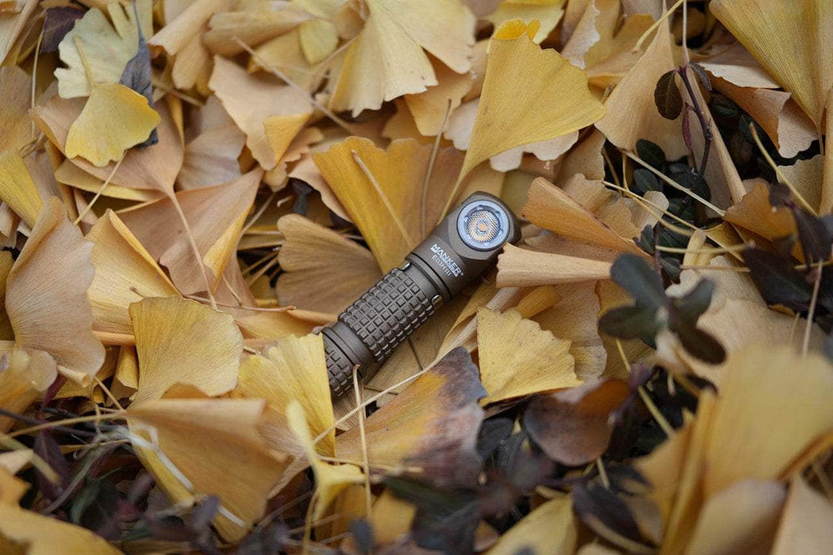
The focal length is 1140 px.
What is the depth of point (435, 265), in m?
0.350
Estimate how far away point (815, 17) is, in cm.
33.1
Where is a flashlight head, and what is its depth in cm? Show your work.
Position in the image: (466, 243)
Endpoints: (429, 277), (505, 205)
Apparent span = √((505 − 429)² + (277 − 205)²) = 105 px
Real span ≈ 3.2 cm
Distance from the camera = focal length × real span ÷ apparent span = 1140 × 3.2 ÷ 105 = 34.7 cm
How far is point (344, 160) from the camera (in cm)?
36.2
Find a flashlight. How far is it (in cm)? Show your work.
Position in the image: (416, 287)
Endpoints: (328, 372), (504, 205)
Apparent span = √((504 − 328)² + (372 − 205)²) = 243 px
Real span ≈ 7.5 cm
Distance from the camera = focal length × real span ÷ apparent span = 1140 × 7.5 ÷ 243 = 35.2 cm
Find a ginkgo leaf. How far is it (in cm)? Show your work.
Position in the image: (54, 293)
Endpoints: (49, 199), (76, 377)
Apparent span = √((76 − 49)² + (377 − 199)²) = 180 px
Real span ≈ 5.1 cm
Distance from the camera = focal length × real span ÷ apparent span = 1140 × 5.1 ÷ 180 = 32.3 cm
